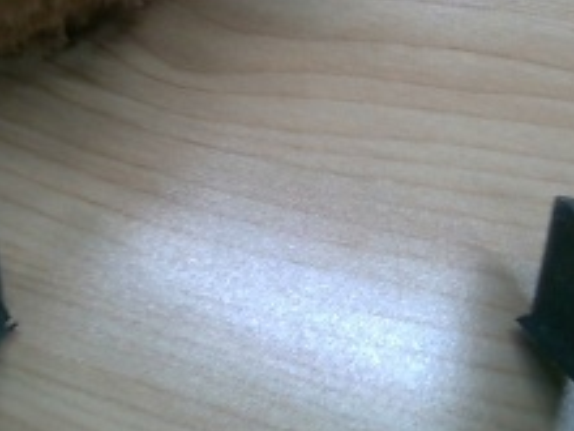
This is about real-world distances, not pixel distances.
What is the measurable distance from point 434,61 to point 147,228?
0.230 feet

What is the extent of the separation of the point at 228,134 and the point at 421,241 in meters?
0.041

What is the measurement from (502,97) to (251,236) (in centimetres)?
6.1

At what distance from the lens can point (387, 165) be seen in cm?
11.2

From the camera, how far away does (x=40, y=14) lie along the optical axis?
0.097 m

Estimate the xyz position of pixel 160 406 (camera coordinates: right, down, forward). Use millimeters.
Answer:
(-20, 30, 89)

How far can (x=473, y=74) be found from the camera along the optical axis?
0.123 m

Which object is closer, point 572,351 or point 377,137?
point 572,351

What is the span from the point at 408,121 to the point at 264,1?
43 mm

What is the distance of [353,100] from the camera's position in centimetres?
11.7

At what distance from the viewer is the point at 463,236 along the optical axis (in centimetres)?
10.8

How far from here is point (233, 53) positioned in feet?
0.392

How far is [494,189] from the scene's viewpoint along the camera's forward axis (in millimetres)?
113

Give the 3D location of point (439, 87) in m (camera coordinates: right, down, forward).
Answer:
(0.031, -0.027, 0.121)

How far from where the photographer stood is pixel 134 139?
10.9cm

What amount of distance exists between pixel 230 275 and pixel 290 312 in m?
0.012

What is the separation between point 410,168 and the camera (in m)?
0.112

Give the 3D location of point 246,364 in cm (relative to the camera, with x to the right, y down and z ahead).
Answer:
(-0.7, 2.4, 9.3)

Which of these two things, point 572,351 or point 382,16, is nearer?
point 572,351
